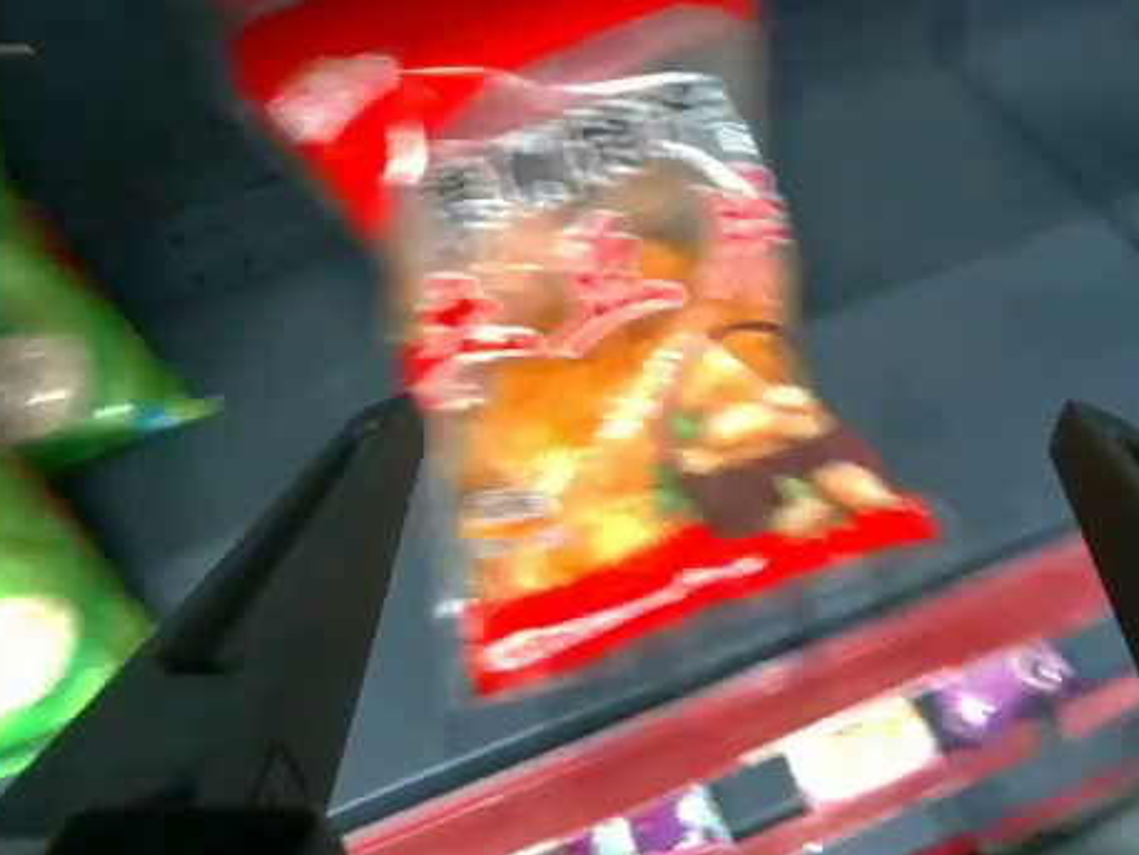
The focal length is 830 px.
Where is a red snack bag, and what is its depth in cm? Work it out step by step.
Location: (664, 484)
Endpoints: (513, 75), (704, 605)
Size in the image = sqrt((704 - 513)**2 + (605 - 75)**2) = 563 px
Real size ~ 19.9 cm
Depth = focal length * real size / size in the image = 830 * 19.9 / 563 = 29.3 cm
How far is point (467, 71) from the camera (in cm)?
27.9
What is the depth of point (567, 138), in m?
0.287
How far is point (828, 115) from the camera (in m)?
0.465
